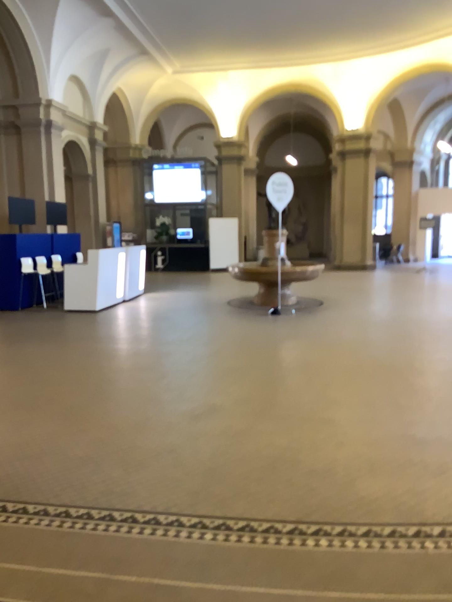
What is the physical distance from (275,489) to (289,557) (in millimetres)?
607

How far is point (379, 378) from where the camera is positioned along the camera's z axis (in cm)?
491

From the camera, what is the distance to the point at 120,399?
4395 mm

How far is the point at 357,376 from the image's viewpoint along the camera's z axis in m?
4.99

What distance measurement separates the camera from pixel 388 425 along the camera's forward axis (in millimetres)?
3818

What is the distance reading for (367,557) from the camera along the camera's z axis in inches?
89.7

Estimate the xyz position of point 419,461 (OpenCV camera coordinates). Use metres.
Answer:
(1.27, 1.09, 3.23)

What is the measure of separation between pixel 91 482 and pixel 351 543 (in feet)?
5.02

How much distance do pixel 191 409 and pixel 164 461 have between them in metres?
0.95

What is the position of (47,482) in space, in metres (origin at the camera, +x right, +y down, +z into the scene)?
(-1.07, 1.13, 2.97)

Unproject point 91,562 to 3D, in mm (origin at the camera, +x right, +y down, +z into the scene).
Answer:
(-611, 1229, 2260)

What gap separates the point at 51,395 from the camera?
14.8 ft

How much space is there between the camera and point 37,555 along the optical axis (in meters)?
2.30

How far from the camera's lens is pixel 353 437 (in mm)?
3607

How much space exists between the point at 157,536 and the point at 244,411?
1.75 meters

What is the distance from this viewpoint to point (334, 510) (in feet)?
8.77
